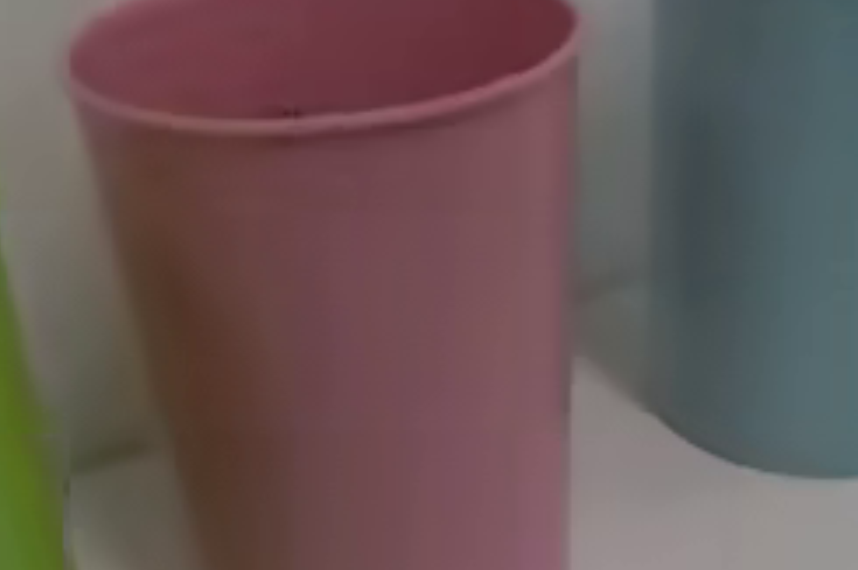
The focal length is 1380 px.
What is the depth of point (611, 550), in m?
0.554
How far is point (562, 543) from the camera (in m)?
0.510
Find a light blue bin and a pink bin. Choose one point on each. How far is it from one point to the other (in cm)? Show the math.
Light blue bin: at (845, 110), depth: about 49.4 cm
Pink bin: at (341, 260), depth: about 38.5 cm
Difference across the image: about 18.5 cm
Depth difference = 49.4 - 38.5 = 10.9 cm
Straight-line distance = sqrt(difference across the image^2 + depth difference^2) = sqrt(18.5^2 + 10.9^2) = 21.5 cm
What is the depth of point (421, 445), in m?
0.429
